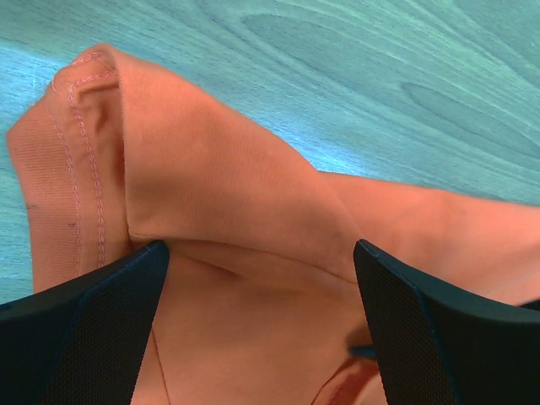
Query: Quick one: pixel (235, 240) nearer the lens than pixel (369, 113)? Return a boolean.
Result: True
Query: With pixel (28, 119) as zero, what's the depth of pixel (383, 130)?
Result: 63 mm.
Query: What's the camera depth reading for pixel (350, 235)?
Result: 173 mm.
